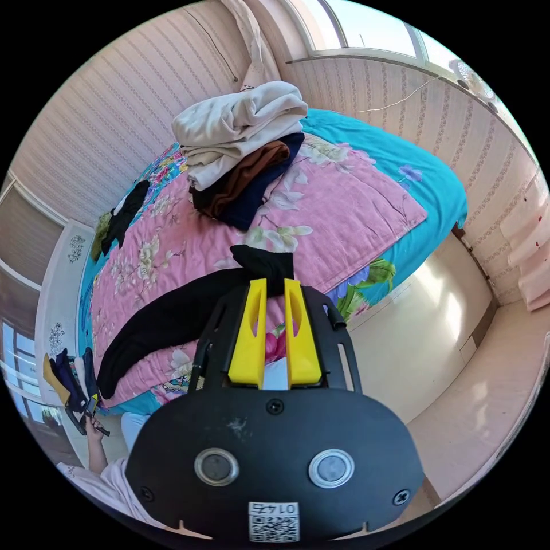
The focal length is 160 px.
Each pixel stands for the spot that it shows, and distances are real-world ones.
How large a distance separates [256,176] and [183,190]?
0.411m

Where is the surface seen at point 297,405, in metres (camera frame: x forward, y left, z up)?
(0.044, -0.007, -0.042)

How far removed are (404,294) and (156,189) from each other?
1.531 m

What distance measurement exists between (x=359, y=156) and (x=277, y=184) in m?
0.253

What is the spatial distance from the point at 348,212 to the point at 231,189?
0.832ft

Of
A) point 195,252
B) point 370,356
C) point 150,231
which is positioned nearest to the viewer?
point 195,252

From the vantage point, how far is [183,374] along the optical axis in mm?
314

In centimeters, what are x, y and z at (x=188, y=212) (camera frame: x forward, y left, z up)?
(46.0, 28.8, 22.5)

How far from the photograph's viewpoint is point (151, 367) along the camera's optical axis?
331mm

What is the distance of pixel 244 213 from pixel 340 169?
10.62 inches

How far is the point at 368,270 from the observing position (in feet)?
0.866

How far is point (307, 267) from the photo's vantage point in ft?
0.934

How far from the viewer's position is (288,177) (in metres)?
0.367

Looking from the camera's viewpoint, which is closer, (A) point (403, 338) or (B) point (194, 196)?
(B) point (194, 196)

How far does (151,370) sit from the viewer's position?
0.329 m

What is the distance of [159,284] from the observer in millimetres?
393

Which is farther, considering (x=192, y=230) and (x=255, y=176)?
(x=192, y=230)

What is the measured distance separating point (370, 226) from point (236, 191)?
291mm

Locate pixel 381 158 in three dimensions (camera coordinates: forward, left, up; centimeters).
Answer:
(30.7, -29.3, 33.6)

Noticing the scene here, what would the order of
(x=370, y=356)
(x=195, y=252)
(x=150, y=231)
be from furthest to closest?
(x=370, y=356)
(x=150, y=231)
(x=195, y=252)

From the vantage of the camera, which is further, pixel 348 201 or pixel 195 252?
pixel 195 252

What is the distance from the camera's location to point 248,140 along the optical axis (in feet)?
0.826

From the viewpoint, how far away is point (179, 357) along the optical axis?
0.317m
